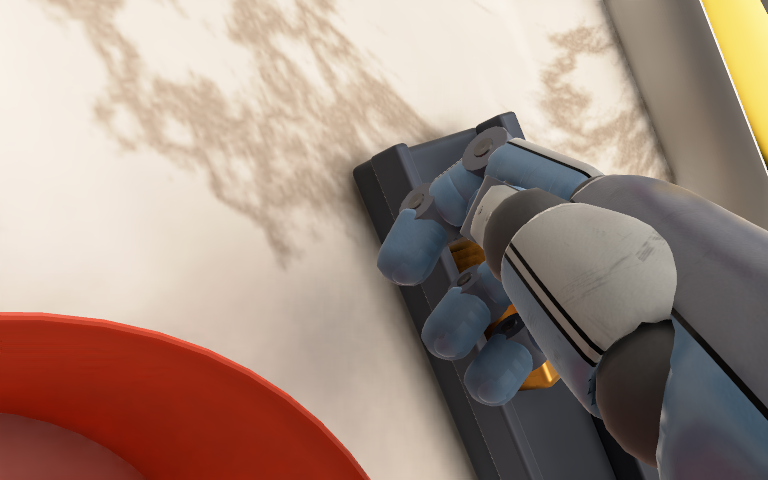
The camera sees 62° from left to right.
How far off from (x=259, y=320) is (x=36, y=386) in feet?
0.25

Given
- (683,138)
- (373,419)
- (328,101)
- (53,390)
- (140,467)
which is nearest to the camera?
(53,390)

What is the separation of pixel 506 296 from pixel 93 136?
0.12m

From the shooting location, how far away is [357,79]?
246 millimetres

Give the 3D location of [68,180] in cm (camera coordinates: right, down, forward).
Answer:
(-8.0, -1.5, 16.3)

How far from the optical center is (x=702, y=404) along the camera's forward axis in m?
0.06

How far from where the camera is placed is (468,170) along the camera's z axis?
15.2 centimetres

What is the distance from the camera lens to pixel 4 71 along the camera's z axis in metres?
0.16

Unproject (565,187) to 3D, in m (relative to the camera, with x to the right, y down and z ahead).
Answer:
(0.035, -0.010, 0.124)

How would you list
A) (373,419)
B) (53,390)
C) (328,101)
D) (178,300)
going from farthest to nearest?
(328,101)
(373,419)
(178,300)
(53,390)

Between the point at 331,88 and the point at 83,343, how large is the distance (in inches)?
6.24

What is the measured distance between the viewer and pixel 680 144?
1.382ft

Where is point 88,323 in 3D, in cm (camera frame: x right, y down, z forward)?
(-4.1, 1.1, 8.8)

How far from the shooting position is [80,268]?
16.0 cm

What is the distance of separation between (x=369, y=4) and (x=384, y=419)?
16.3 cm

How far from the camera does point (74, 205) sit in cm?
16.2

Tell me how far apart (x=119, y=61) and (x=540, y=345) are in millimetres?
146

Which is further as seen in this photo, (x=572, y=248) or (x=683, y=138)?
(x=683, y=138)

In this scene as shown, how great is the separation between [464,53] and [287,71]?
10.9 cm

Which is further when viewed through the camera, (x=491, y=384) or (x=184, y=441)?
(x=491, y=384)

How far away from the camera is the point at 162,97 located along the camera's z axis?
187mm

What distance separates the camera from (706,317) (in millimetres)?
71

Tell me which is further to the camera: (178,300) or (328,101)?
(328,101)
